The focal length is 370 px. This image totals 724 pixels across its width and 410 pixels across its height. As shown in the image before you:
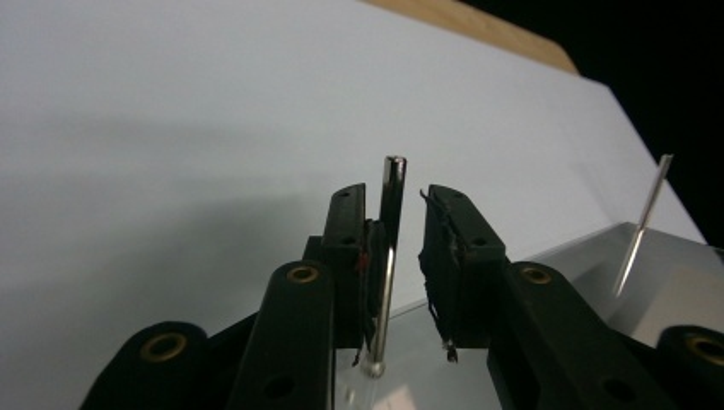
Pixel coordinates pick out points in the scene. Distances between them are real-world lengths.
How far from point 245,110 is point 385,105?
0.083m

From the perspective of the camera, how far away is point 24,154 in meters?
0.100

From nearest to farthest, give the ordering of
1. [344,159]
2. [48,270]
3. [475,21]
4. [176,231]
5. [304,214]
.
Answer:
[48,270] < [176,231] < [304,214] < [344,159] < [475,21]

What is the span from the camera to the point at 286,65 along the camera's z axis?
17.2 cm

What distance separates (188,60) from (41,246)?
8.4cm

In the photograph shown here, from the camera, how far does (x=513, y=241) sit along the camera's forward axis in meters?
0.215

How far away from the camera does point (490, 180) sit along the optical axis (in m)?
0.232

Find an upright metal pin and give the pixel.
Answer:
(385, 257)

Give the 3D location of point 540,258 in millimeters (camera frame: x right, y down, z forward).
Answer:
(108, 32, 223)

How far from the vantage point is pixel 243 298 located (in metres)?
0.116

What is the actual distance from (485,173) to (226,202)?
0.164 meters

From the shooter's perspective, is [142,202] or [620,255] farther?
[620,255]

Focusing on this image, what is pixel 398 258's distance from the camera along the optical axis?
0.160m

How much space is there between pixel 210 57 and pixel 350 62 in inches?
3.10

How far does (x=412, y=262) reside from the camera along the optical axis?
0.534 ft

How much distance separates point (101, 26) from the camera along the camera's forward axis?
0.421 feet

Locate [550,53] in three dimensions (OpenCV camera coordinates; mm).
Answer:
(262, -211, 512)

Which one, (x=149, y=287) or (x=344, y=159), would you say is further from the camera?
(x=344, y=159)
